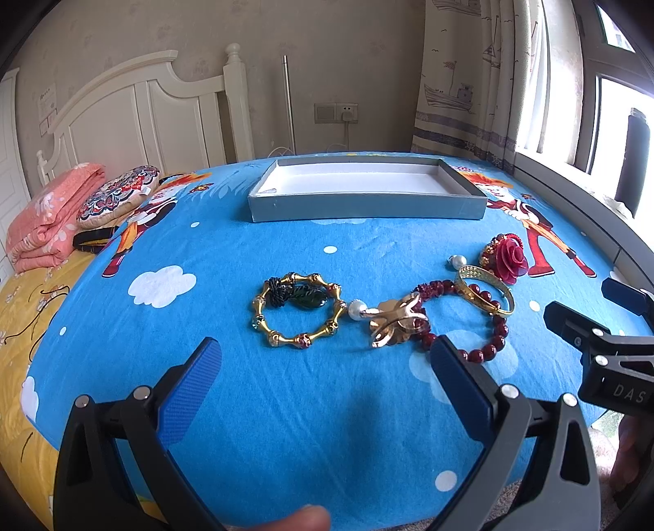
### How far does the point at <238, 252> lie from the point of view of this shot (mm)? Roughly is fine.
248 mm

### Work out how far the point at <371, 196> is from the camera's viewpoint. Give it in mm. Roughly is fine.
267 mm

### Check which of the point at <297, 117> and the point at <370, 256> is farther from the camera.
the point at <297, 117>

